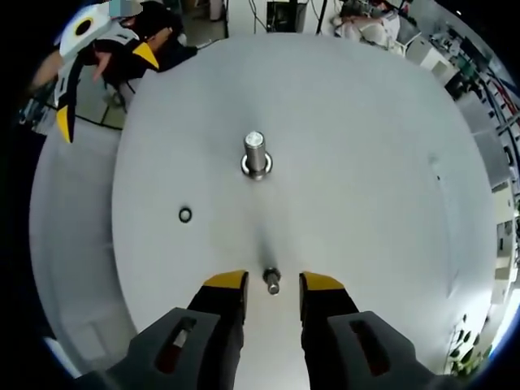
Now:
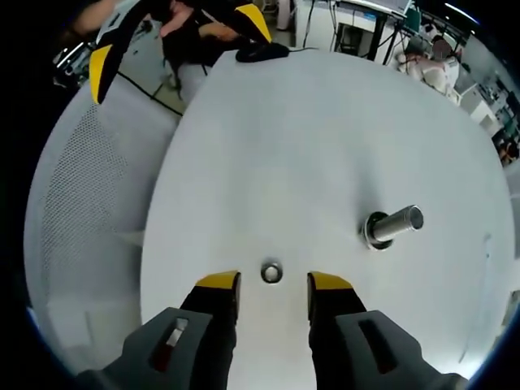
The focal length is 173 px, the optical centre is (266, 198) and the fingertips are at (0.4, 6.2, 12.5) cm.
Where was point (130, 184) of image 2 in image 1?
[93, 196]
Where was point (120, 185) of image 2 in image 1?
[87, 199]
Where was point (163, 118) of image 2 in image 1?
[109, 138]
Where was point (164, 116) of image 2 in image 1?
[109, 136]
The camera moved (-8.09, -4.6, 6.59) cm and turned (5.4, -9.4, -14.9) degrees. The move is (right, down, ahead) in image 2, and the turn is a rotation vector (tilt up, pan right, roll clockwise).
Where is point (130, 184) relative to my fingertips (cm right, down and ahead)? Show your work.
Same point in image 1: (93, 196)
Lens distortion: too large to triangulate
Depth by eye ≈ 17.2 cm
Right of the camera ≈ -17.6 cm
Down from the camera ≈ -1.8 cm
Offset = (right, down, depth) - fingertips = (-17.6, -1.8, 17.2) - (0.4, 6.2, 12.5) = (-18.0, -8.0, 4.7) cm
If I closed now, would that point be between the fingertips? no
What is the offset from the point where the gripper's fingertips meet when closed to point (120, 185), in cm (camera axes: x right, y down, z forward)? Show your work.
Same point in image 1: (87, 199)
Lens distortion: too large to triangulate
Depth by eye ≈ 16.1 cm
Right of the camera ≈ -18.6 cm
Down from the camera ≈ -1.6 cm
Offset = (right, down, depth) - fingertips = (-18.6, -1.6, 16.1) - (0.4, 6.2, 12.5) = (-19.0, -7.8, 3.6) cm
If I closed now, would that point be between the fingertips? no
